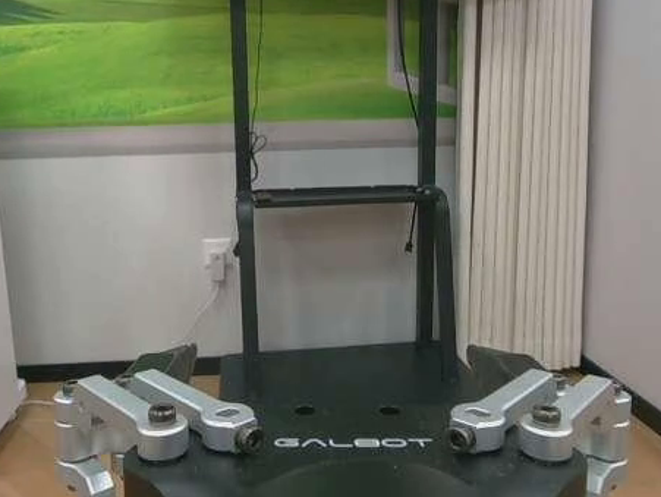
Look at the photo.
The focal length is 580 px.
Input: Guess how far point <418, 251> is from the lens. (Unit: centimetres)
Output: I'd estimate 173 cm.
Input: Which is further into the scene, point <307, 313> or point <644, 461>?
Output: That's point <307, 313>.
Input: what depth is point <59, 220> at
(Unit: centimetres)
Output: Point <59, 220> sits about 165 cm away.
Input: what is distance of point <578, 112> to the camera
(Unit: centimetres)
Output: 162 cm or so.
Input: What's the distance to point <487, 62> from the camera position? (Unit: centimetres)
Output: The depth is 157 cm.
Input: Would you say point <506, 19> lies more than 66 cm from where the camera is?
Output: yes
